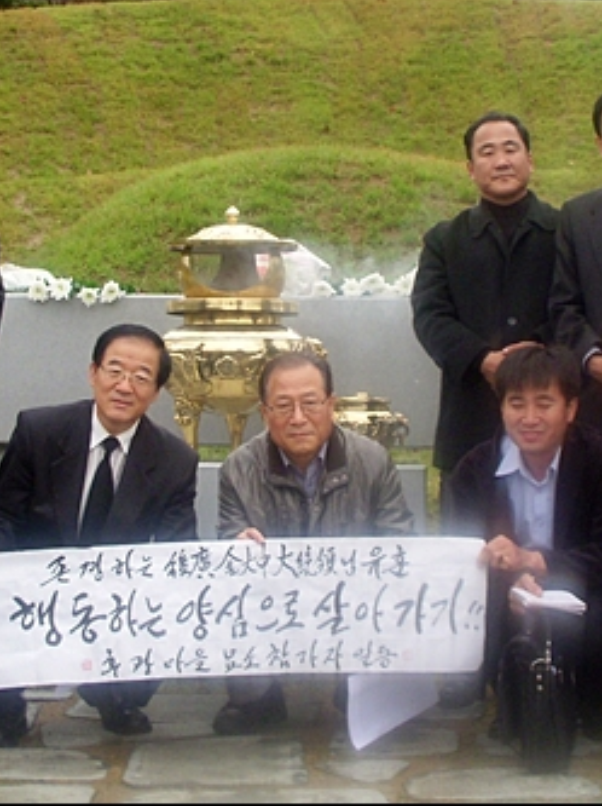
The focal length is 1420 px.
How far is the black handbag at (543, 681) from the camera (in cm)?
308.4
